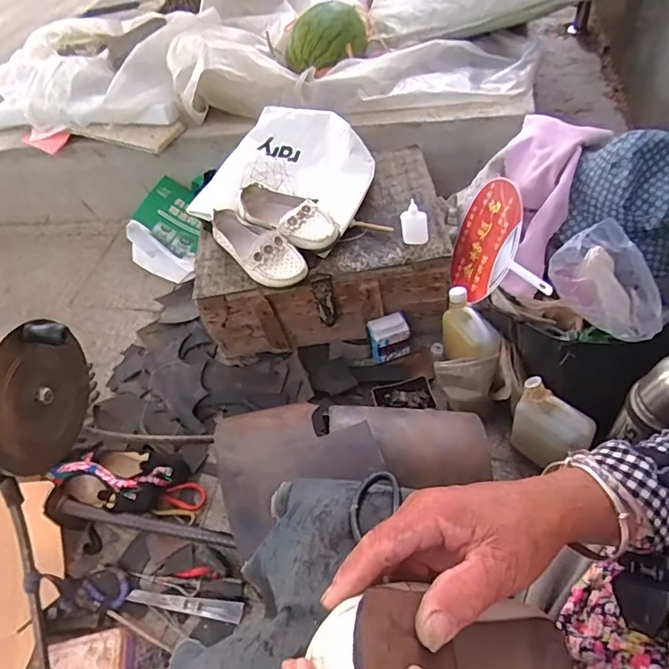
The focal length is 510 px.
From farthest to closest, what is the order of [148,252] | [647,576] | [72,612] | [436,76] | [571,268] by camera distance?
[148,252]
[436,76]
[72,612]
[571,268]
[647,576]

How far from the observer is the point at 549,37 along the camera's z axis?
1.108 m

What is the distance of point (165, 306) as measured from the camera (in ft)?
3.975

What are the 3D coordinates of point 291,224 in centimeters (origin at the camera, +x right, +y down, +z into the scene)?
(-7.6, -19.4, 90.0)

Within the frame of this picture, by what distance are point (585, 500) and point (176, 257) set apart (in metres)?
1.138

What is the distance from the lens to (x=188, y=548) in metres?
0.866

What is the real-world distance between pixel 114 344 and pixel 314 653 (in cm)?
107.6

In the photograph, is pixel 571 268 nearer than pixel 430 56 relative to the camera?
Yes

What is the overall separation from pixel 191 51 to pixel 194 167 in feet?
0.929

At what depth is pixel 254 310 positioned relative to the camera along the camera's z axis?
97.6cm

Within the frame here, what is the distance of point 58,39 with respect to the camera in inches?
52.15

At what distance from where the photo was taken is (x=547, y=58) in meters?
1.124

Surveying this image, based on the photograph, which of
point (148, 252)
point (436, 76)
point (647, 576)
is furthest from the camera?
point (148, 252)

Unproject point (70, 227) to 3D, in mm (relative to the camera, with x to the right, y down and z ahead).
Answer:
(-784, -319, 1515)

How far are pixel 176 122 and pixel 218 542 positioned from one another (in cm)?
92.7

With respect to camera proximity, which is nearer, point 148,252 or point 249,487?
point 249,487

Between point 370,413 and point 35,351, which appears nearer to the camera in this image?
point 35,351

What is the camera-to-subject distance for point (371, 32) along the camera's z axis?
41.76 inches

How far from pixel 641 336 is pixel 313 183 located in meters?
0.611

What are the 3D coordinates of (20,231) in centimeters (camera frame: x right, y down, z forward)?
(-94.7, -31.1, 153.7)

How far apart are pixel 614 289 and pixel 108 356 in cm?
102.7

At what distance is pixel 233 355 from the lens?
1086 millimetres

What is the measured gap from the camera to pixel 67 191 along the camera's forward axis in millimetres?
1411
